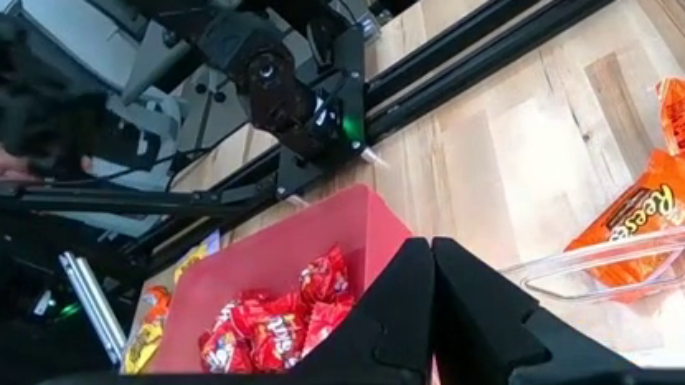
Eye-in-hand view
distance from camera to the spot at pixel 63,5 (cm) = 284
the spot at pixel 212,42 depth estimate (cm) = 47
Euclidean the spot at pixel 63,5–the spot at pixel 136,225 (cm) = 255
relative depth the spot at pixel 151,278 wrt the spot at pixel 510,311 (cm) = 68
the spot at pixel 306,4 depth value (cm) = 95
